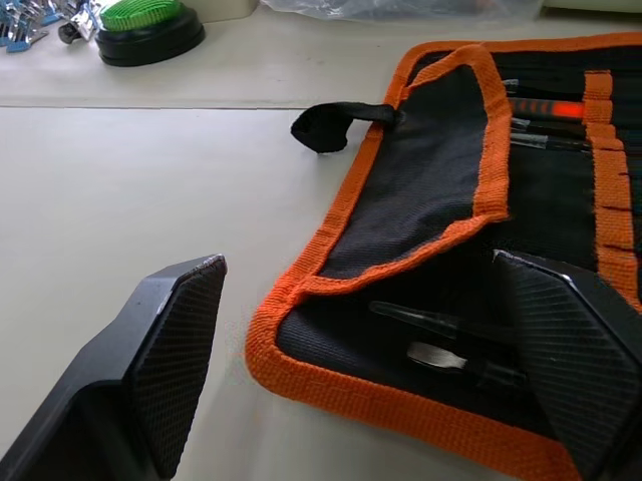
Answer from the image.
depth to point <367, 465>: 9.0 centimeters.
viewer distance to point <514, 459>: 8.0 centimeters.
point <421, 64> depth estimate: 20.3 centimeters.
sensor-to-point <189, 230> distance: 15.2 centimeters.
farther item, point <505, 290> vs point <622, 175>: Point <622, 175>.
